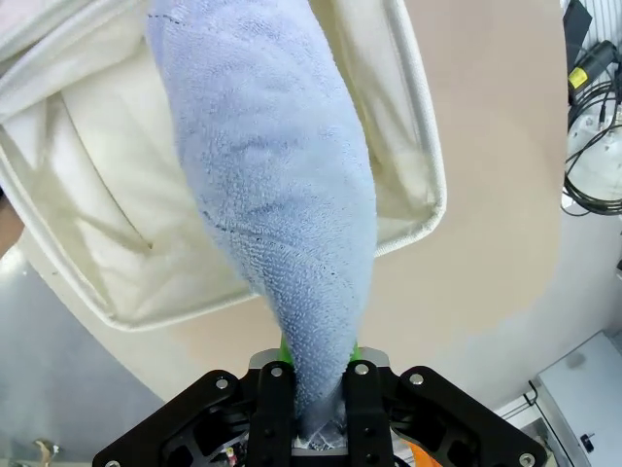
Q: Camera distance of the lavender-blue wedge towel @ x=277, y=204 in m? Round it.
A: 0.11
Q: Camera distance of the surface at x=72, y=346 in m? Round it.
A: 1.62
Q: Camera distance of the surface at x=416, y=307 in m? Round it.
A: 0.49
